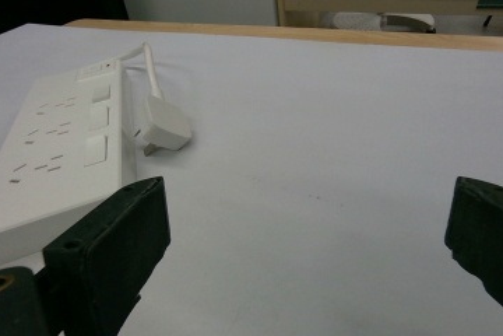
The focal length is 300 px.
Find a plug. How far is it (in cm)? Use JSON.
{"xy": [166, 130], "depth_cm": 21.6}
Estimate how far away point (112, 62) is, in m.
0.311
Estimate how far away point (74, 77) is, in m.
0.298
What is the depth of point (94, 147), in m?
0.208
